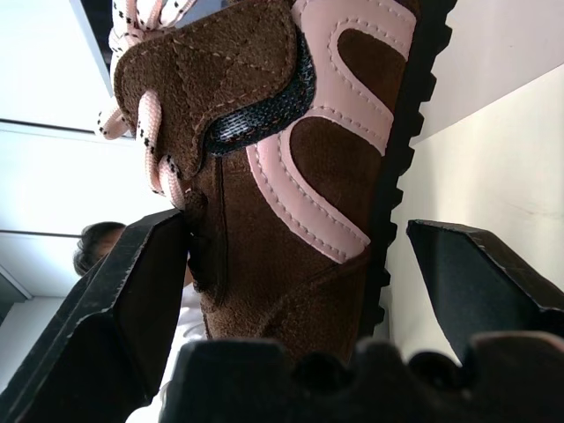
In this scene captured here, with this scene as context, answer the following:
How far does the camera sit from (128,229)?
0.244ft

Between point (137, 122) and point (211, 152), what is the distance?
0.077 feet

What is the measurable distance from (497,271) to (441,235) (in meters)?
0.019

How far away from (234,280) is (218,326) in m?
0.016

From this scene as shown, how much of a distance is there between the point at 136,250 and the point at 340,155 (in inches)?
1.99

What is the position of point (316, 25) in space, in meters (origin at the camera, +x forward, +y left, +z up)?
(0.080, -0.009, 0.043)

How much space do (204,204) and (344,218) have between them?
3.6 cm

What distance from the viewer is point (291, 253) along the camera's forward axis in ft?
0.281

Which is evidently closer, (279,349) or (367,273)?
(279,349)

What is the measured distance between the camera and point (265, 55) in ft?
0.260

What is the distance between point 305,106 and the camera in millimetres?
80

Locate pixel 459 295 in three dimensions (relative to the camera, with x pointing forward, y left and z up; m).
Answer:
(0.076, -0.040, -0.019)

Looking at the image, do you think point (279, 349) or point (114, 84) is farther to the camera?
point (114, 84)

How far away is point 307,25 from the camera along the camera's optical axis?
8.0cm

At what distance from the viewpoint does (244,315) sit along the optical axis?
0.298ft

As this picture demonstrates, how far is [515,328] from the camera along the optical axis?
6.1 centimetres

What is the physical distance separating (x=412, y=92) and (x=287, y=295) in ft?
0.201

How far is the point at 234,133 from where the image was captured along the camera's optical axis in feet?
0.270

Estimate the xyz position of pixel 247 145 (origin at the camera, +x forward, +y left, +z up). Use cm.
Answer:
(8.3, 0.8, 1.6)

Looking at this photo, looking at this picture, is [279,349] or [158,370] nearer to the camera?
[279,349]

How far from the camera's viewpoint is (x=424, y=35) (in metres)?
0.088
